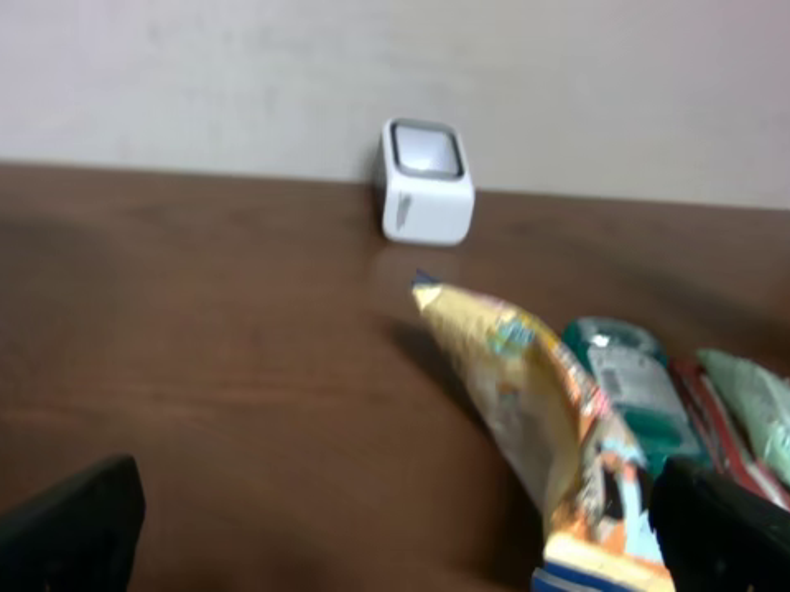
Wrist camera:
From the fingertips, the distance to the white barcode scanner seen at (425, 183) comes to 43.6 centimeters.
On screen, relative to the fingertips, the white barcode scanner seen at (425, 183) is higher.
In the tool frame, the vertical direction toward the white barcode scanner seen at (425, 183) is down.
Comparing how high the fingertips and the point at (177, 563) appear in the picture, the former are higher.
